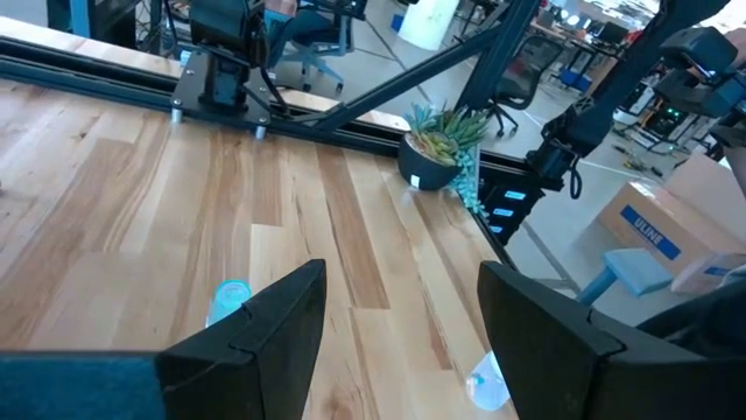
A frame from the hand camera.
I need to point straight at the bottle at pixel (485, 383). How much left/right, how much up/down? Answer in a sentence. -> Depth aside, aligning with the bottle at pixel (485, 383) needs a move of 7.8 cm to the right and 17.6 cm down.
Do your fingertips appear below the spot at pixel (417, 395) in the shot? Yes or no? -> No.
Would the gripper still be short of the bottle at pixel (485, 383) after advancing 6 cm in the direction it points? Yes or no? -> Yes
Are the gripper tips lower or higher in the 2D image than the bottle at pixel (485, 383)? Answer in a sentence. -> In the 2D image, the gripper tips appear higher than the bottle at pixel (485, 383).
